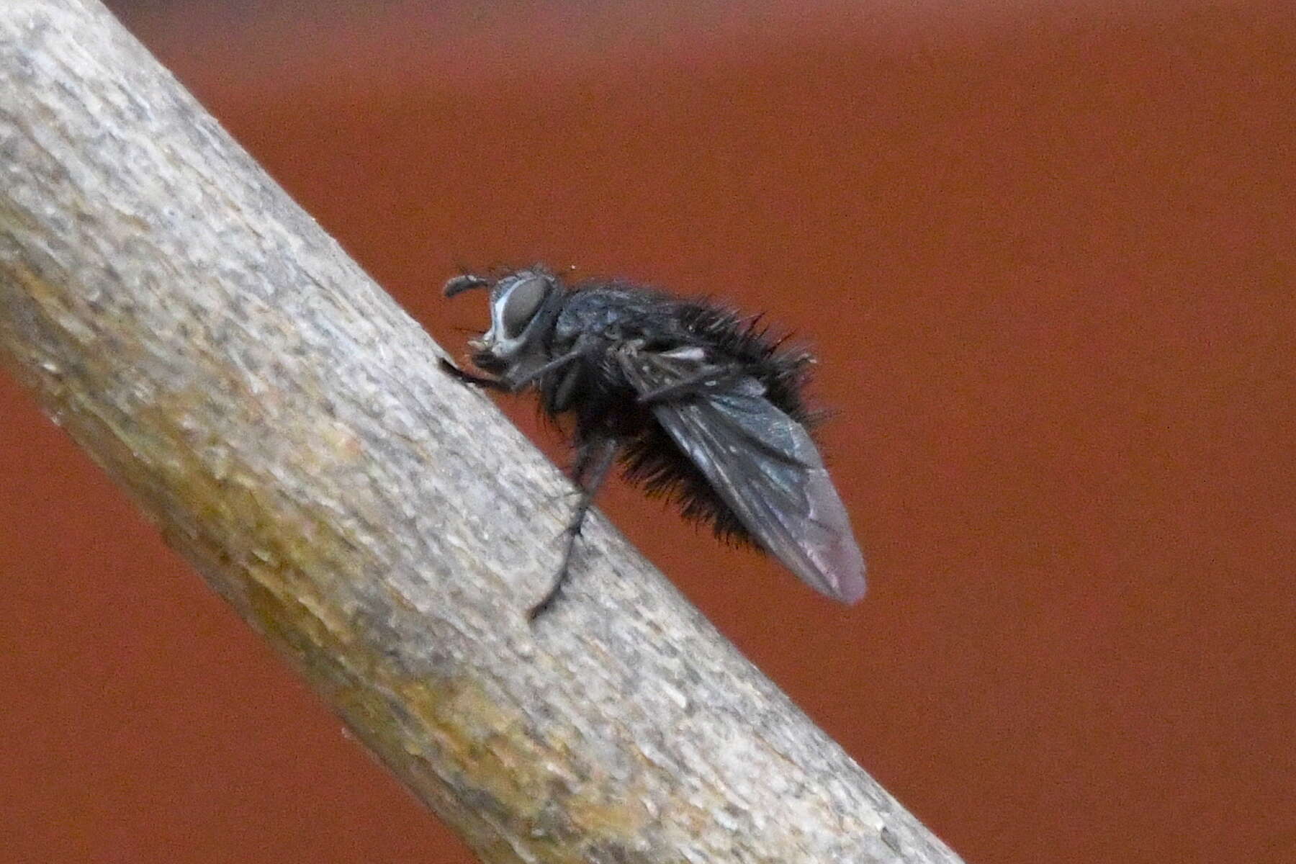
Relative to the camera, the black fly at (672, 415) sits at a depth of 5.5 cm.
